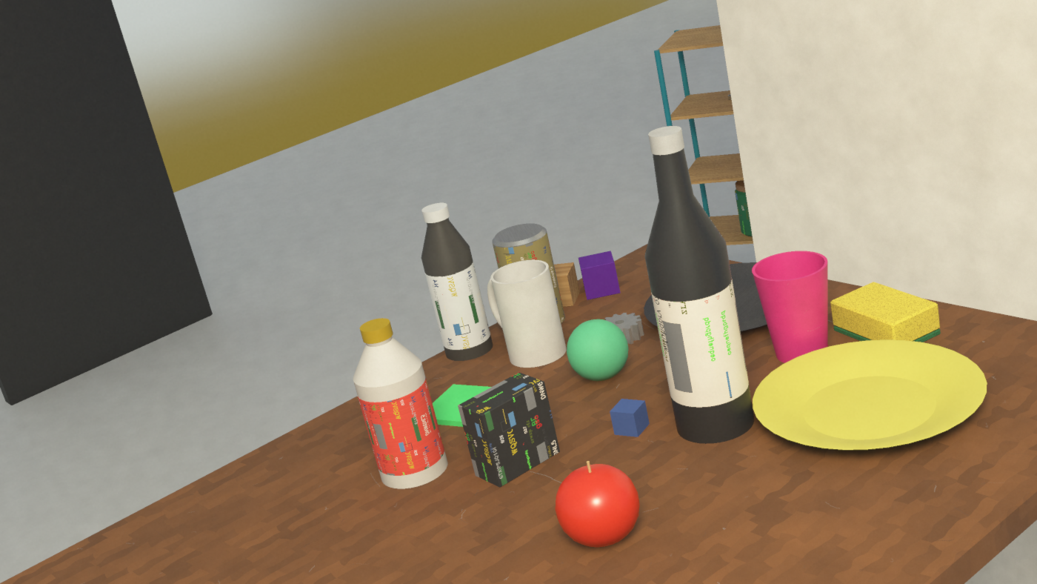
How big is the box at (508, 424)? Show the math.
Actual size ≈ 9.0 cm
Opposite edges: (498, 383), (521, 474)
Size in pixels = √((521 - 498)² + (474 - 383)²) = 94 px
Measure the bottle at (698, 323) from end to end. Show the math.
Actual size ≈ 30.7 cm
Opposite edges: (663, 127), (720, 442)
Size in pixels = √((720 - 663)² + (442 - 127)²) = 320 px
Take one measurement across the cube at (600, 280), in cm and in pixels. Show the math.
Actual size ≈ 5.3 cm
Opposite edges: (595, 254), (603, 296)
Size in pixels = √((603 - 595)² + (296 - 254)²) = 43 px
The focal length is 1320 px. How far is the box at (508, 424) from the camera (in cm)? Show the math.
Depth = focal length · actual size / size in pixels = 1320 · 9.0 / 94 = 126.4 cm
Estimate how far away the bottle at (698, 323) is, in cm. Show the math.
Depth = focal length · actual size / size in pixels = 1320 · 30.7 / 320 = 126.6 cm
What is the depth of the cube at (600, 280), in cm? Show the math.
Depth = focal length · actual size / size in pixels = 1320 · 5.3 / 43 = 162.7 cm
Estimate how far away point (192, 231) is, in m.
5.212
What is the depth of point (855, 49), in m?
1.663
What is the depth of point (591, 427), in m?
1.342
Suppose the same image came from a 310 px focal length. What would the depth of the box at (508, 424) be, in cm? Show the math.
Depth = focal length · actual size / size in pixels = 310 · 9.0 / 94 = 29.7 cm
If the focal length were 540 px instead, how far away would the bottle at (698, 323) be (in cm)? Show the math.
Depth = focal length · actual size / size in pixels = 540 · 30.7 / 320 = 51.8 cm
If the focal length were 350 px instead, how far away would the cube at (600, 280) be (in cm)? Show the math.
Depth = focal length · actual size / size in pixels = 350 · 5.3 / 43 = 43.1 cm
